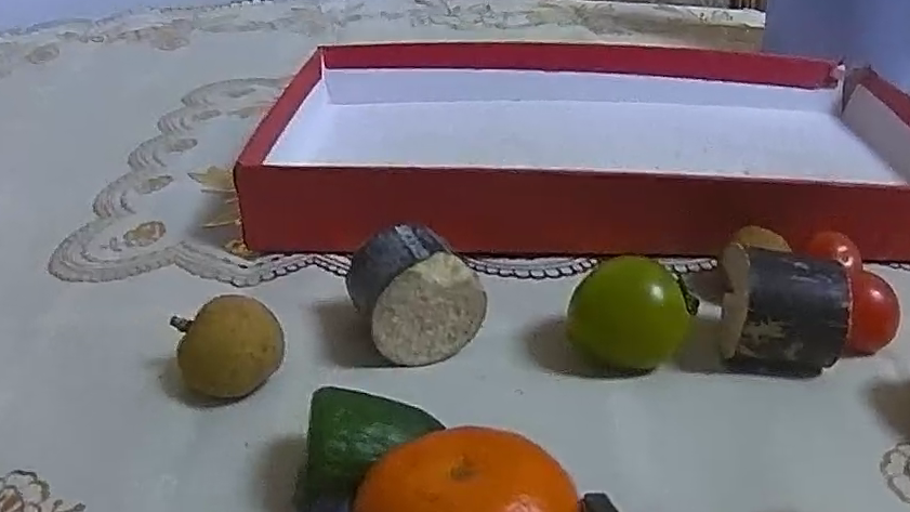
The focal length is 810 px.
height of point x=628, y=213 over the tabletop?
It's 19 millimeters up.
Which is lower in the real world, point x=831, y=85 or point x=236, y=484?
It's point x=236, y=484.
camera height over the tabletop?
It's 137 millimeters up.
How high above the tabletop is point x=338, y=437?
It's 23 millimeters up.
